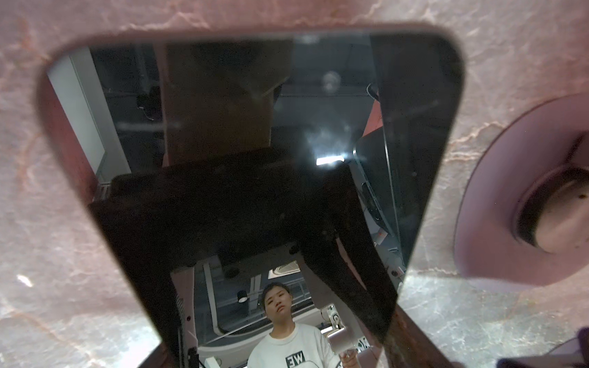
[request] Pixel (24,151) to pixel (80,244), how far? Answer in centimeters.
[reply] 3.2 cm
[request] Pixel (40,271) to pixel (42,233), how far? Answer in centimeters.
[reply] 1.6 cm
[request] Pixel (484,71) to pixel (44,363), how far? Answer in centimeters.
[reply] 19.7 cm
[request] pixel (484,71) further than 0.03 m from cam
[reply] Yep
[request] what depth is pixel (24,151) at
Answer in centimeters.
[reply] 6.8 cm
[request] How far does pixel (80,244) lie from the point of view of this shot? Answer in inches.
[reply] 3.2 in
